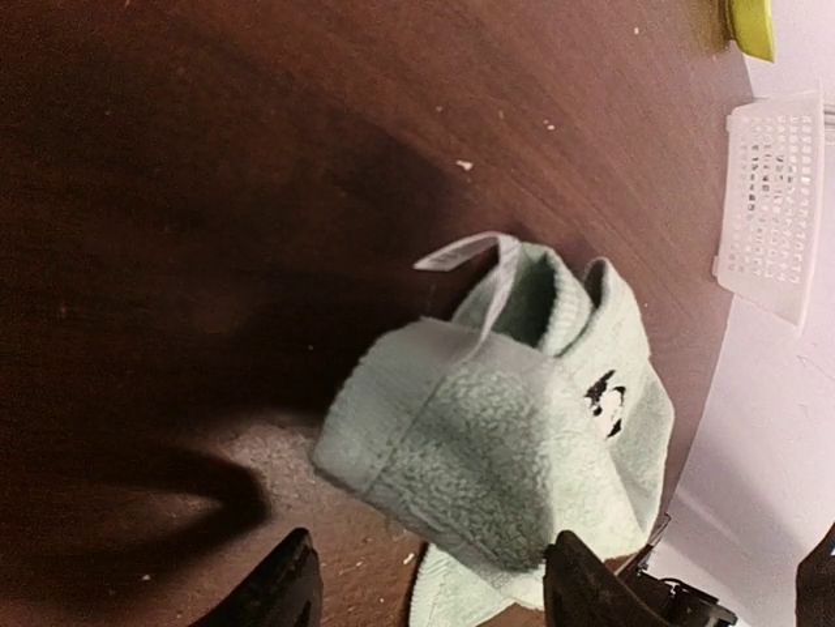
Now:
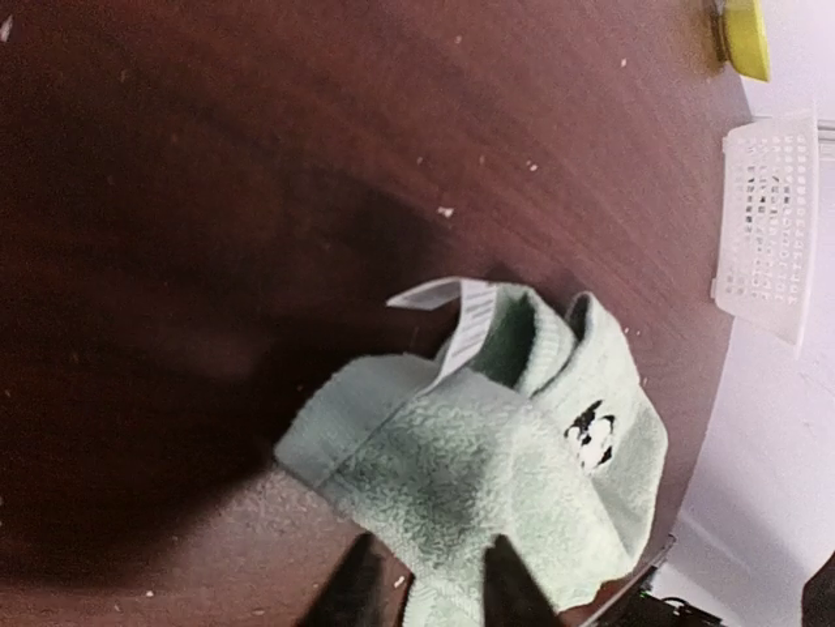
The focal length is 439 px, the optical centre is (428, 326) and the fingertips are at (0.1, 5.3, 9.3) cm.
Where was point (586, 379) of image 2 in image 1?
[602, 347]
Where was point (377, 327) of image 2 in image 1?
[393, 283]
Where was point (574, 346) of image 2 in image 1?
[591, 312]
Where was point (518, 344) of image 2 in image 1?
[535, 307]
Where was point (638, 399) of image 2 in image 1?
[646, 372]
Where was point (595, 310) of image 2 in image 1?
[611, 276]
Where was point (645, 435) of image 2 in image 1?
[652, 409]
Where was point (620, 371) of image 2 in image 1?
[632, 341]
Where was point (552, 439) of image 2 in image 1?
[575, 403]
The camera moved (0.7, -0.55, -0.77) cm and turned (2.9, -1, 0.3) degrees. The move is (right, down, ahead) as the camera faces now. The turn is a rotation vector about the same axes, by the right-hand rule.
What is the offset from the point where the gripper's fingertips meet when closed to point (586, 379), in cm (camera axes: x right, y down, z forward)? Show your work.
In image 1: (602, 347)
Lens distortion: too large to triangulate
Depth by eye ~ 16.5 cm
Right of the camera ~ 6.2 cm
Down from the camera ~ 2.1 cm
Offset = (right, down, depth) - fingertips = (6.2, 2.1, 16.5) - (0.1, 5.3, 9.3) = (6.1, -3.2, 7.2) cm
Between the fingers? no
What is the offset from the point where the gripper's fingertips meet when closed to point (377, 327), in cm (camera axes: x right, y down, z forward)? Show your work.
In image 1: (393, 283)
Lens distortion: small
Without the rotation = (393, 283) rotated by (-2.9, 1, -0.3) degrees = (401, 306)
Disparity in x = 401 - 377 = 24 px
Pixels from centre = 401 - 428 = -27 px
Depth = (focal length * move right - pixels from centre * move ahead) / disparity = (439 * 0.7 - (-27) * (-0.77)) / 24 = (307.3 - 20.79) / 24 = 286.51 / 24 = 11.9 cm
Right of the camera = (x - centre x) * depth / focal length = (377 - 428) * 11.9 / 439 = -1.4 cm
Down from the camera = (y - centre y) * depth / focal length = (327 - 326) * 11.9 / 439 = 0.0 cm
Offset = (right, down, depth) - fingertips = (-1.4, 0.0, 11.9) - (0.1, 5.3, 9.3) = (-1.5, -5.3, 2.6) cm
Between the fingers? no
